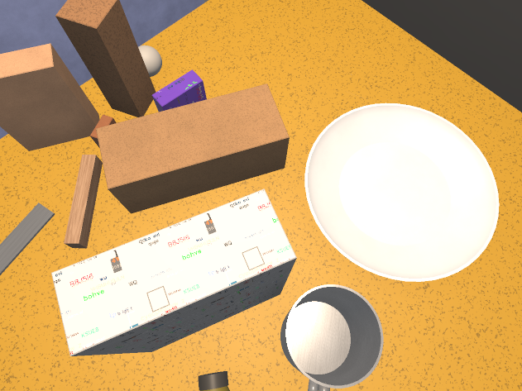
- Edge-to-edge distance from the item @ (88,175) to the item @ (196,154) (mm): 22
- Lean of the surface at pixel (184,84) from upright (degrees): 90
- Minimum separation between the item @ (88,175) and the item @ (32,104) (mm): 39
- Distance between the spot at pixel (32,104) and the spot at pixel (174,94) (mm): 160
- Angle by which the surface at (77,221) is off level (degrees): 0
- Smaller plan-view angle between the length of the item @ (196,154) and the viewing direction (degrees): 70
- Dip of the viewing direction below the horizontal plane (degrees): 68
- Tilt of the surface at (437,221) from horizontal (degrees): 0
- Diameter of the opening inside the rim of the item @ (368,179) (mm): 232
